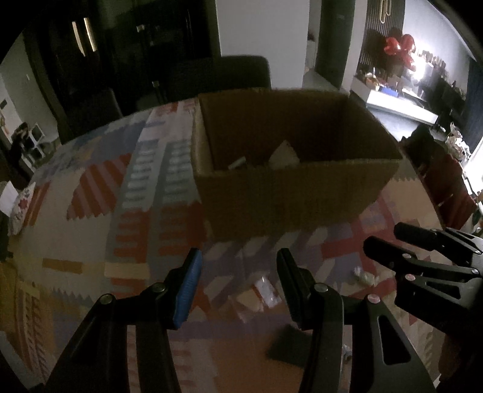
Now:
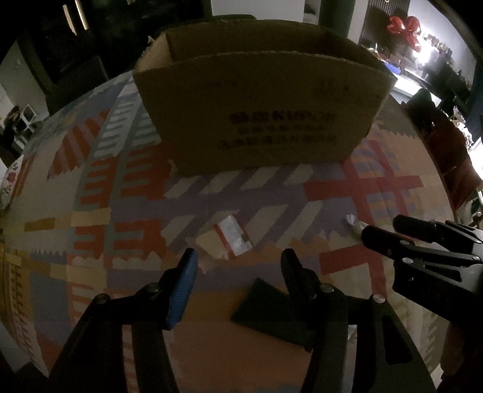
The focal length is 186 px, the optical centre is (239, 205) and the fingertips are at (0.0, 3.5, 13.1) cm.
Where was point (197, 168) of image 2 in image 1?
[232, 234]
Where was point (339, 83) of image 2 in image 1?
[358, 176]
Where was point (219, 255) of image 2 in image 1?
[257, 309]
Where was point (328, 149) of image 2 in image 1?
[341, 214]
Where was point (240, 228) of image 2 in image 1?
[271, 286]
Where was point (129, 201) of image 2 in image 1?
[168, 259]
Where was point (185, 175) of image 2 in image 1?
[221, 240]
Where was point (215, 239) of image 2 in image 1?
[252, 296]
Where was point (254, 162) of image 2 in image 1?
[280, 228]
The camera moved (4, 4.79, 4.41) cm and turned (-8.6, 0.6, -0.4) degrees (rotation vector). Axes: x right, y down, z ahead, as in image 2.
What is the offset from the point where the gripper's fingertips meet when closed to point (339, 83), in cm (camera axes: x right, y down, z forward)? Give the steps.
Same point in image 1: (358, 176)
Lens distortion: too large to triangulate
Depth ≈ 11.2 cm
Right of the camera ≈ 8.2 cm
Down from the camera ≈ -10.0 cm
From the fingertips = (right, down, depth) - fingertips = (8.2, -10.0, 11.2) - (0.0, 3.5, 13.1) = (8.2, -13.5, -1.9) cm
Would the fingertips close on that exact spot? no
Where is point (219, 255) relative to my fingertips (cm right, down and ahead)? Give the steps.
Same point in image 1: (257, 309)
Lens distortion: too large to triangulate
Depth ≈ 18.5 cm
Right of the camera = (x - centre x) · depth / focal length = (219 - 239) · 18.5 / 186 = -2.0 cm
Down from the camera = (y - centre y) · depth / focal length = (255 - 205) · 18.5 / 186 = 5.0 cm
From the fingertips = (right, down, depth) - fingertips = (-2.0, 5.0, 18.5) - (0.0, 3.5, 13.1) = (-2.0, 1.5, 5.4) cm
Would the fingertips close on that exact spot? no
